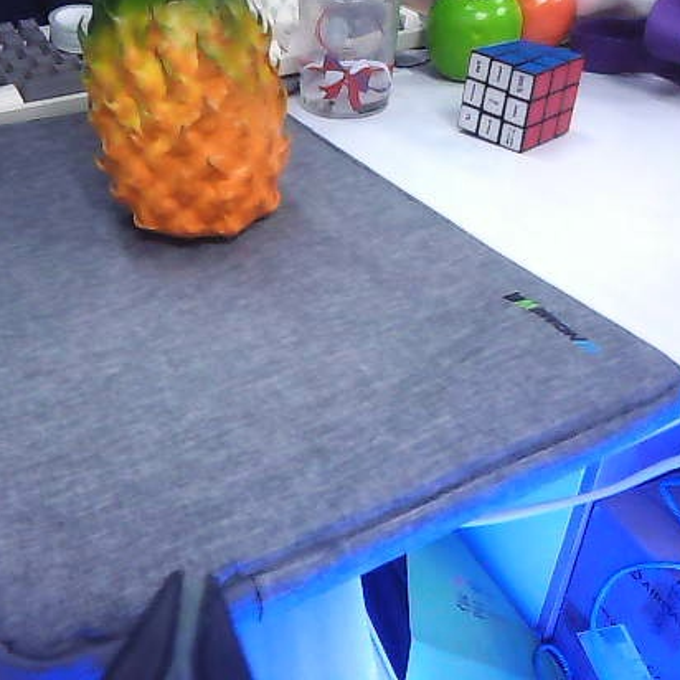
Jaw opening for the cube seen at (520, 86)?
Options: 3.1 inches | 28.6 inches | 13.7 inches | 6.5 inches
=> 3.1 inches
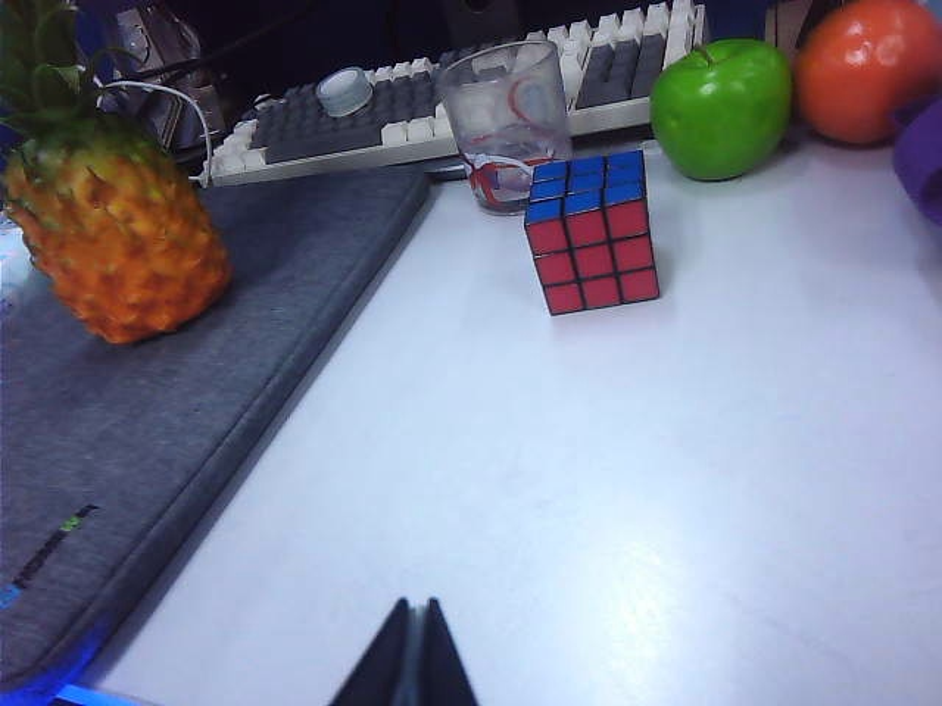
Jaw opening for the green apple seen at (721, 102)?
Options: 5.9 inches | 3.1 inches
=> 3.1 inches
